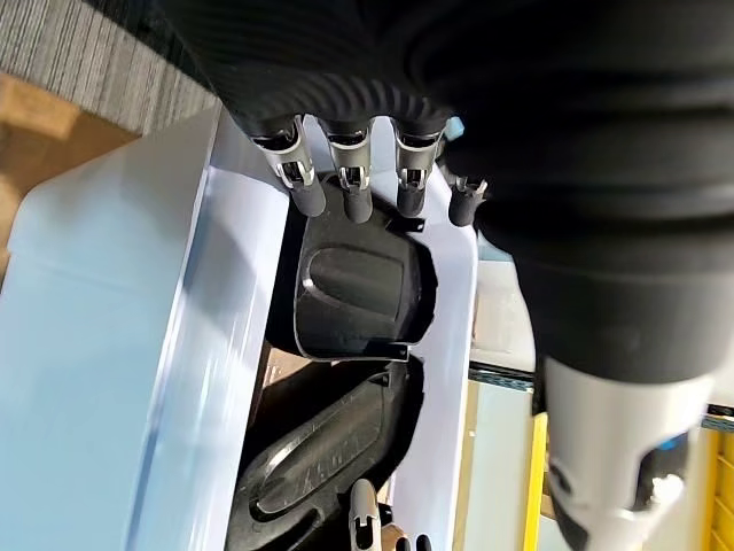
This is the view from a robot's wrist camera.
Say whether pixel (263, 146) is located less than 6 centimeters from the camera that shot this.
no
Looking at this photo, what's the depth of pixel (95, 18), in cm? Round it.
About 51 centimeters.
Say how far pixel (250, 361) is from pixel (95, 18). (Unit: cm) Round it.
roughly 67 centimeters
